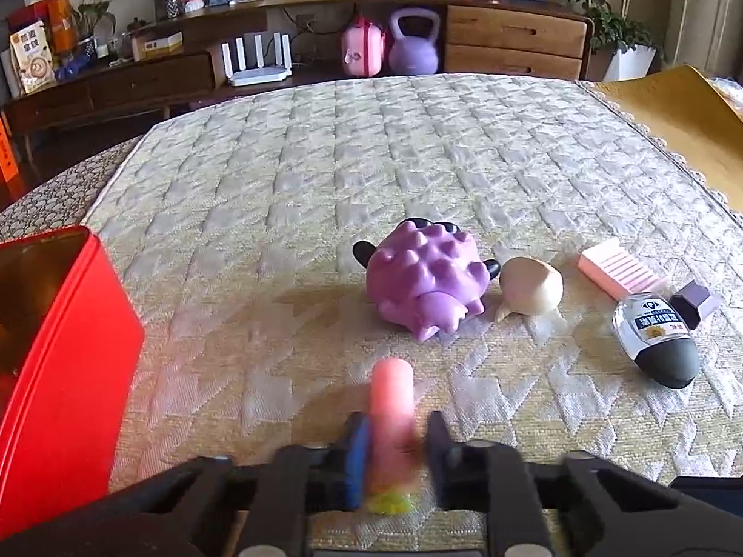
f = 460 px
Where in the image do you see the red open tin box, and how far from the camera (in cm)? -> x=56, y=348, 12.6 cm
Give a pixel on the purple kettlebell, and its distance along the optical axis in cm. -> x=414, y=42, 136.5 cm
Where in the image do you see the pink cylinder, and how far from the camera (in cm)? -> x=393, y=426, 14.5 cm
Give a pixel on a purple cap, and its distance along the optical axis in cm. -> x=698, y=302, 19.9 cm
